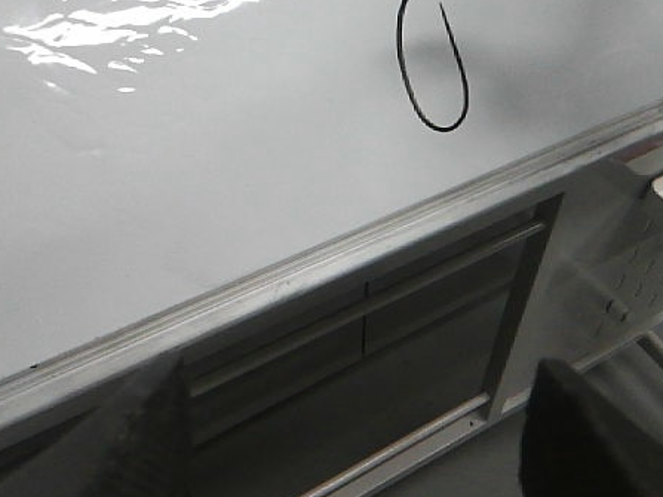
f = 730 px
Between the spot at pixel (21, 203) and the spot at pixel (152, 410), the object deeper in the scene is the spot at pixel (21, 203).
The estimated depth of the spot at pixel (73, 370) from the camera is 32 cm.
The z-distance from the camera to the spot at pixel (462, 83) is 37 cm.
The camera is separated from the spot at pixel (260, 162) by 33 cm.
From where the picture was taken, the spot at pixel (628, 399) is about 124 cm away.
